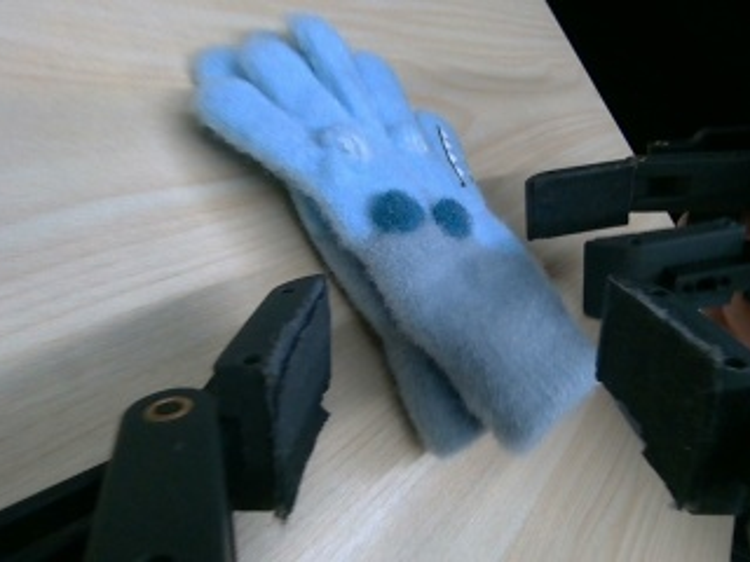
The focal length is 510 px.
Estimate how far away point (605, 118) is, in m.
0.377
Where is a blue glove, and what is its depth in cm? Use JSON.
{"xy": [303, 101], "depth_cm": 13.3}
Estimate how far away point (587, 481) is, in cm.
18.2
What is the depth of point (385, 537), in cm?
11.8
